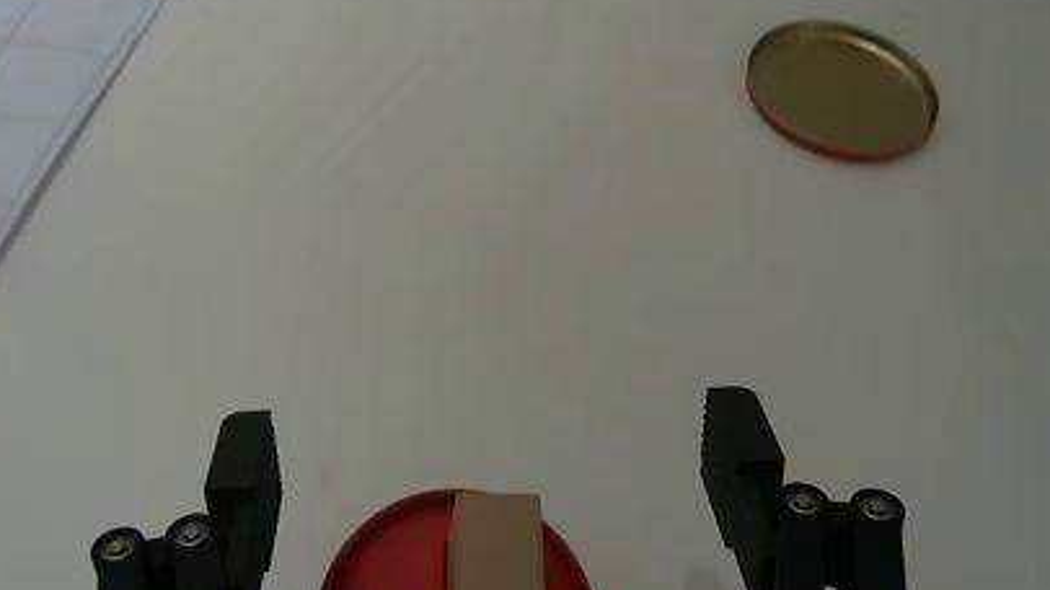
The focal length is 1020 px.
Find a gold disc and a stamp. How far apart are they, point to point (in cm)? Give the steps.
Gold disc: pixel (844, 89), depth ≈ 35.9 cm
Stamp: pixel (497, 560), depth ≈ 23.3 cm
Difference in the image plane ≈ 17.3 cm
Depth difference = 35.9 - 23.3 = 12.6 cm
Distance = √(difference in the image plane² + depth difference²) = √(17.3² + 12.6²) = 21.4 cm
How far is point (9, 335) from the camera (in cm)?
28.1
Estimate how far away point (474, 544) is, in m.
0.236
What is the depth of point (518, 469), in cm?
26.5
